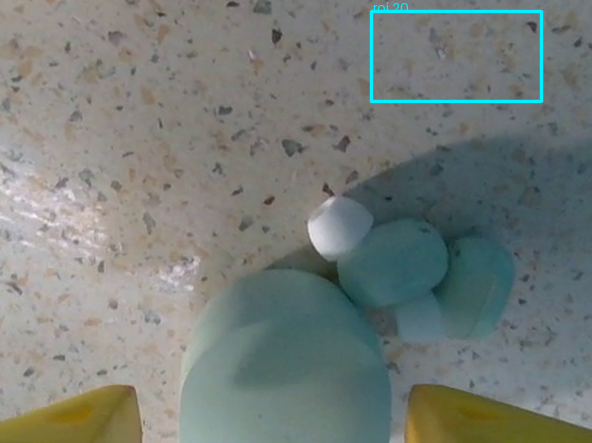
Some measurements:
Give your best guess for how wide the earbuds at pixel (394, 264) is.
0.019 m
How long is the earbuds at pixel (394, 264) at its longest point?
0.038 m
